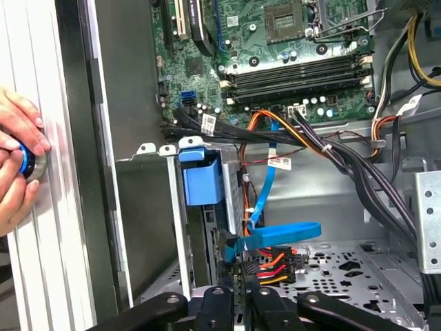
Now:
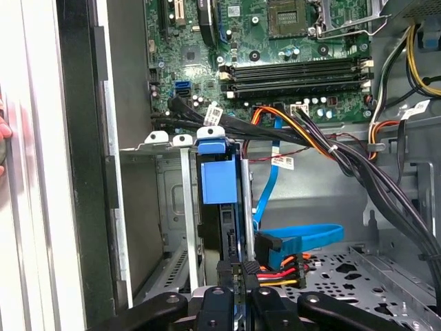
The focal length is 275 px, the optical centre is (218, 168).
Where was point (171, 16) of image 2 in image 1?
[174, 32]
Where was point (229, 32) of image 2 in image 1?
[227, 41]
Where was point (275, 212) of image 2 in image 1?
[282, 211]
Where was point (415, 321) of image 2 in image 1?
[398, 317]
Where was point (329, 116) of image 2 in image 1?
[329, 115]
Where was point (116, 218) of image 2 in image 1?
[115, 219]
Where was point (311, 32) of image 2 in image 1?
[309, 33]
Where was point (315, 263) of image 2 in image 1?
[319, 261]
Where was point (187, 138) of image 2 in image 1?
[171, 148]
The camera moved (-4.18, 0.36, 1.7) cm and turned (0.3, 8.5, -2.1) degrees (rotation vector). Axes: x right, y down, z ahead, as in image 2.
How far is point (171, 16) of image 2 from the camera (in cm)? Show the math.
Same point in image 1: (174, 32)
Lens distortion: small
Without the rotation = (174, 32) rotated by (-0.3, -8.5, 2.1) degrees = (136, 27)
Shift in x = 136 - 171 = -35 px
Pixels from centre = 136 - 218 = -82 px
Depth = (focal length × move right - pixels from centre × move ahead) / shift = (275 × (-4.18) - (-82) × 1.7) / (-35) = (-1149.5 - (-139.4)) / (-35) = -1010.1 / (-35) = 28.9 cm
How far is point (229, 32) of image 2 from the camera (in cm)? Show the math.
Same point in image 1: (227, 41)
Lens distortion: small
Without the rotation = (227, 41) rotated by (-0.3, -8.5, 2.1) degrees = (191, 42)
Shift in x = 191 - 229 = -38 px
Pixels from centre = 191 - 218 = -27 px
Depth = (focal length × move right - pixels from centre × move ahead) / shift = (275 × (-4.18) - (-27) × 1.7) / (-38) = (-1149.5 - (-45.9)) / (-38) = -1103.6 / (-38) = 29.0 cm
